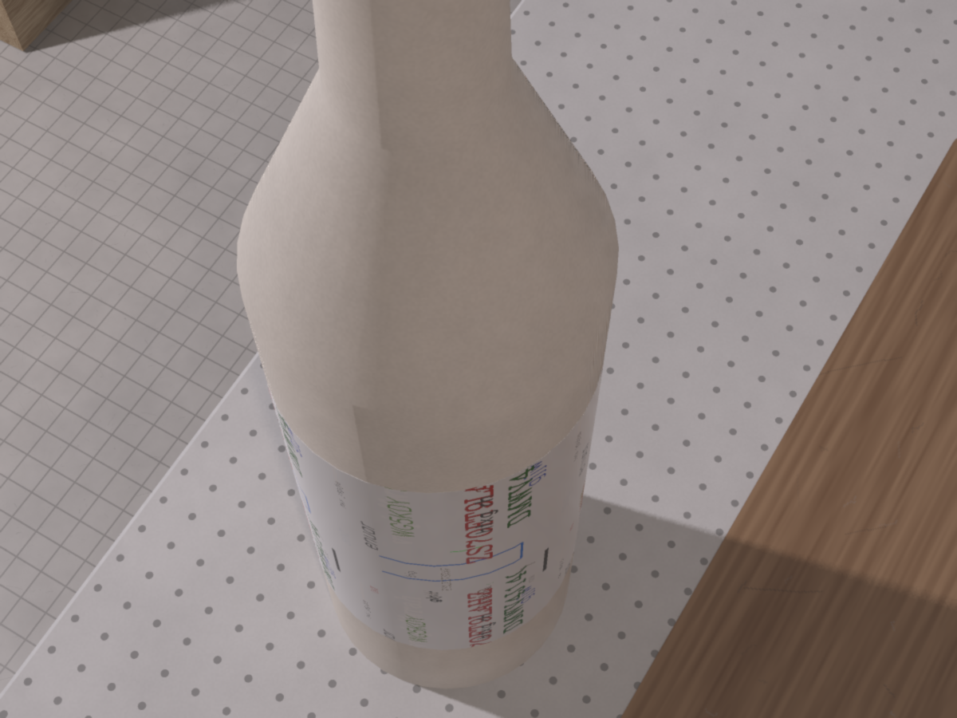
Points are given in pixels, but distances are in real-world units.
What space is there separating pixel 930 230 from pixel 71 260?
1091mm

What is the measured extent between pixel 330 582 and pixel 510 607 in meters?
0.055

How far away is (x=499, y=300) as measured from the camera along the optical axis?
24.5 centimetres

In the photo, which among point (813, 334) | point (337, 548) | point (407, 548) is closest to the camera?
point (407, 548)

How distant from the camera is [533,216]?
241 millimetres

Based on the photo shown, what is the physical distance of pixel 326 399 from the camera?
262mm

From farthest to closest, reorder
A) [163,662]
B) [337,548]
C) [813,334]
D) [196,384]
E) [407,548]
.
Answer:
[196,384]
[813,334]
[163,662]
[337,548]
[407,548]

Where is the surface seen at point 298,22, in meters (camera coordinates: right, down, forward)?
(-0.205, -0.383, 1.574)

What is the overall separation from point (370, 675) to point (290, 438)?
142 mm

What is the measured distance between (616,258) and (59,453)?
113.2 centimetres

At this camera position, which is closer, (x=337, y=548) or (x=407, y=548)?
(x=407, y=548)

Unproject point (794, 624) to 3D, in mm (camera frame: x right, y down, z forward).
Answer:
(98, 82, 429)

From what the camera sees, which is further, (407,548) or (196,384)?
(196,384)

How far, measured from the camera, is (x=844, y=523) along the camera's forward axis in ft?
1.459

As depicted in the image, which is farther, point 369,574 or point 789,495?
point 789,495

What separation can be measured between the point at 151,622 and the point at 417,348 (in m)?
0.221

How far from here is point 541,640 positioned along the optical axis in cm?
42.0

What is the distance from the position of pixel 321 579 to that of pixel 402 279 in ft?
0.717

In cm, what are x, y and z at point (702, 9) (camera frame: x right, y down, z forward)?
(8.9, -13.9, 55.1)

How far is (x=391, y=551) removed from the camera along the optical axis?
32.3cm

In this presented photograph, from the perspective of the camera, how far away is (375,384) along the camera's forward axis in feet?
0.833

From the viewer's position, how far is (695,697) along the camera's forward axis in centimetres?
41.8

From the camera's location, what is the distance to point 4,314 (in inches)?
54.72
